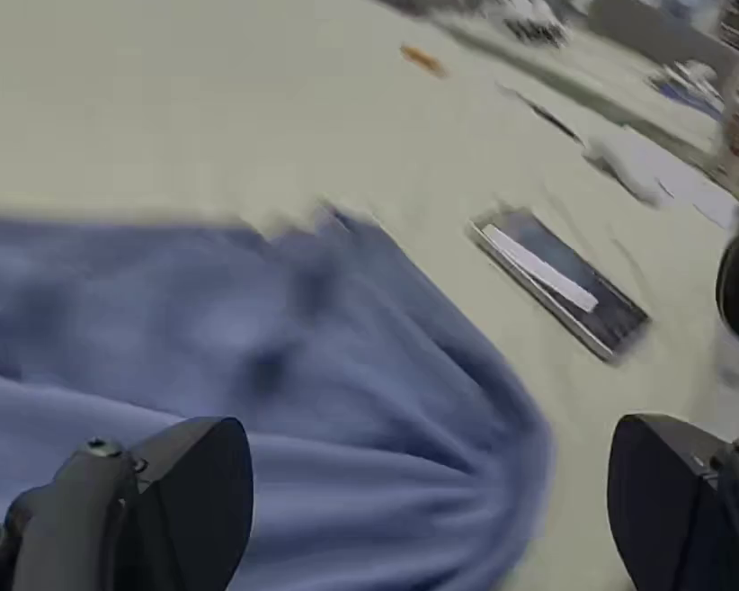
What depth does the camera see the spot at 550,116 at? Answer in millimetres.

707

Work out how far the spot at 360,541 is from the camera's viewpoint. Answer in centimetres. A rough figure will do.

21

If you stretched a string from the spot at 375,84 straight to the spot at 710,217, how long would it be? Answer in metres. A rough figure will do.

0.49

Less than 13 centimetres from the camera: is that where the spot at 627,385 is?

No.

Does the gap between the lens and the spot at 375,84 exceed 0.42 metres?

Yes.

